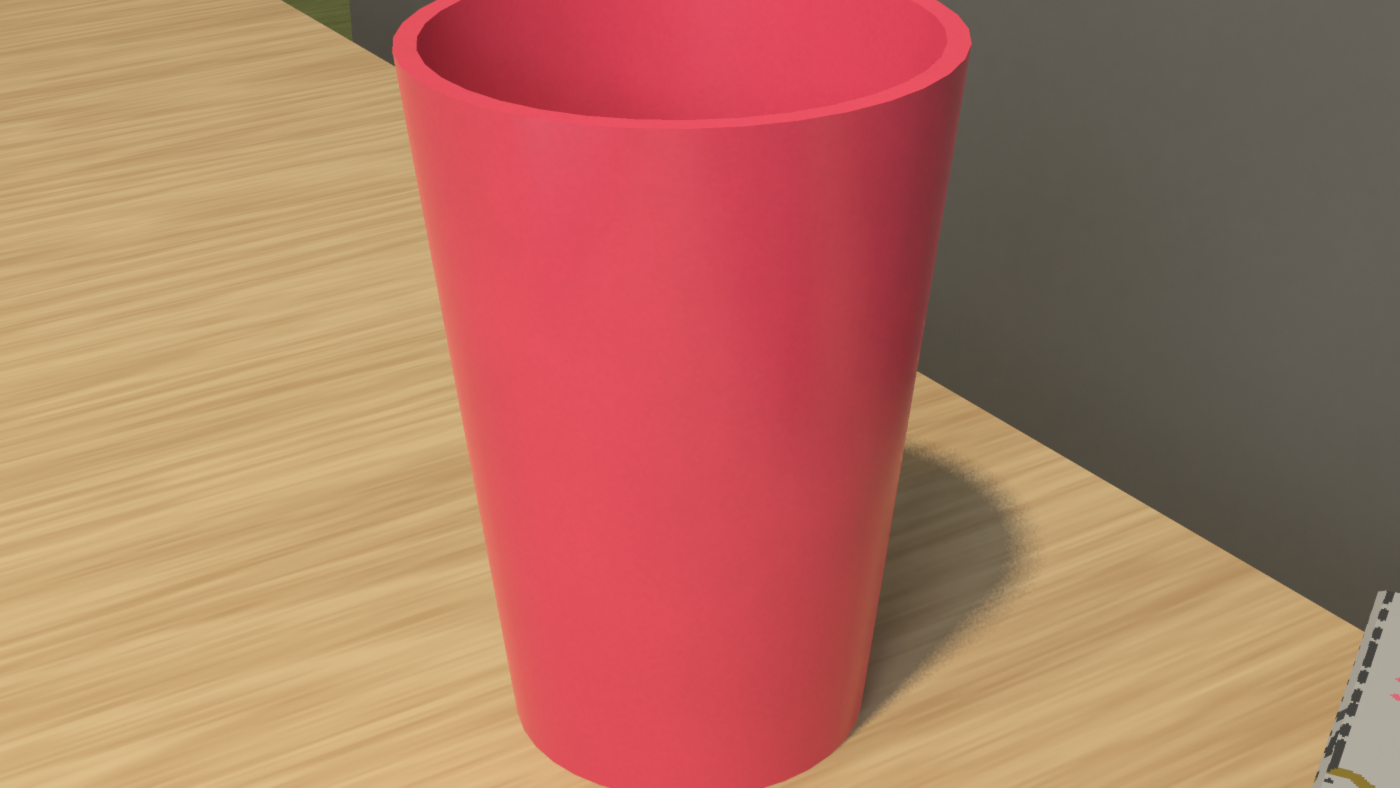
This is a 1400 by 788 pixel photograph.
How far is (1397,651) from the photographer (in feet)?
0.630

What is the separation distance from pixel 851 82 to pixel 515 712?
0.342 ft

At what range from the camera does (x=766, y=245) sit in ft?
0.806

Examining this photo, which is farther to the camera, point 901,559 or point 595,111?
point 901,559

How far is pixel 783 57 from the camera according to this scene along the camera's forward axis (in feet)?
0.985

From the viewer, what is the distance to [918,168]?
10.03 inches

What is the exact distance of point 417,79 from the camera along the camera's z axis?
25.2 centimetres

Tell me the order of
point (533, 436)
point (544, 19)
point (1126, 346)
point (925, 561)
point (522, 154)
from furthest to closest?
point (1126, 346) → point (925, 561) → point (544, 19) → point (533, 436) → point (522, 154)

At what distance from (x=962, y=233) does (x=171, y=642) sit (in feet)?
1.371

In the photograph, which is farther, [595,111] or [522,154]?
[595,111]

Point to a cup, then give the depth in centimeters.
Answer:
[684, 350], 25.2 centimeters

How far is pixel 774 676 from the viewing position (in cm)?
28.3

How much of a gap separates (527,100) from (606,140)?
6.2 centimetres

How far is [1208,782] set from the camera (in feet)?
0.963

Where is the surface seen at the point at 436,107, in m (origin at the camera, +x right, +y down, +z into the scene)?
(-0.031, -0.034, 0.250)

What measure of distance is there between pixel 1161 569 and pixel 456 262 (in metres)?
0.142

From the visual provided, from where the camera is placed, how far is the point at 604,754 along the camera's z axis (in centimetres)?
29.0

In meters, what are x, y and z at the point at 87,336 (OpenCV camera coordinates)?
(-0.125, -0.012, 0.429)
